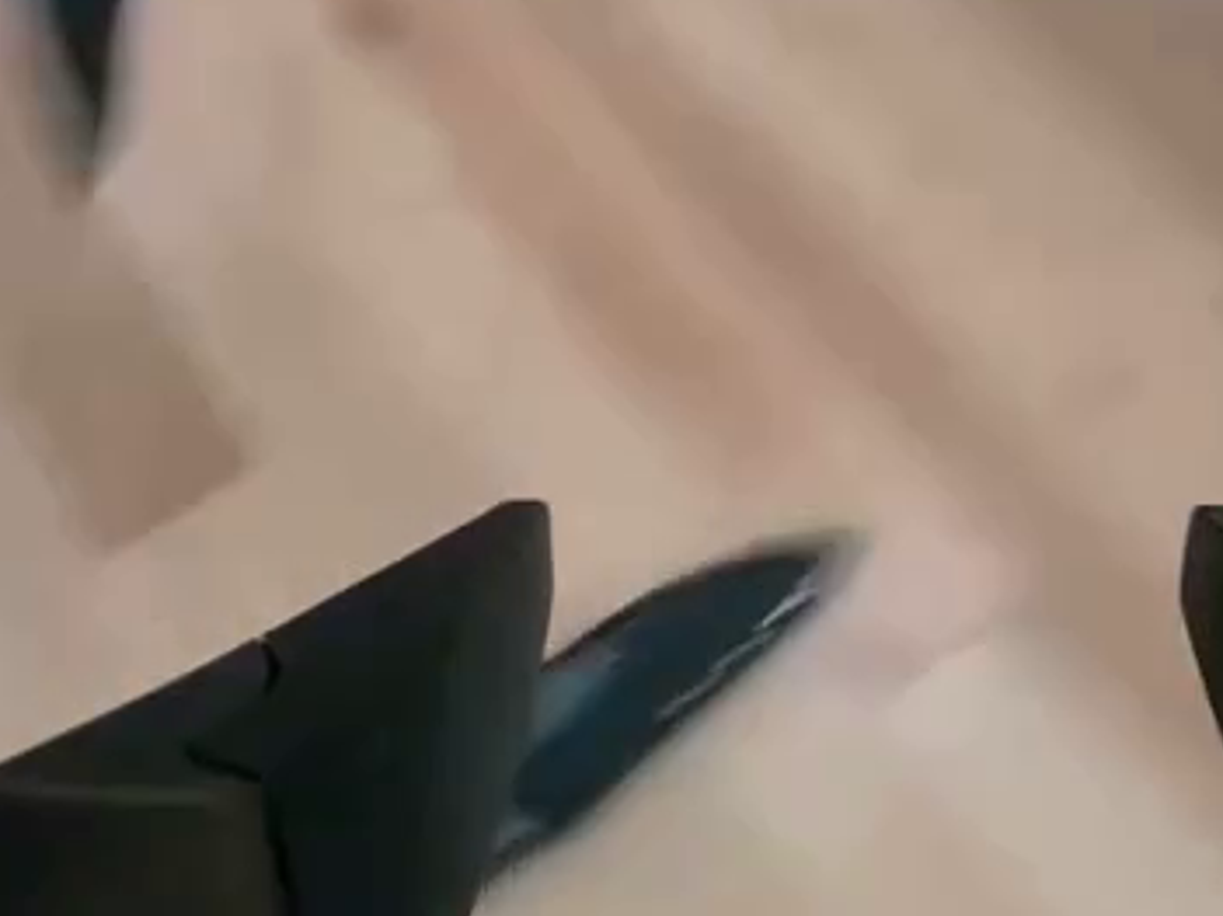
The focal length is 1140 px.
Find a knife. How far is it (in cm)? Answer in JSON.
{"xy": [663, 663], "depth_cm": 26.5}
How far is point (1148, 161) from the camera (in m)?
0.356
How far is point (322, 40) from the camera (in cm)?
36.7
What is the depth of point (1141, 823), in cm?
26.5
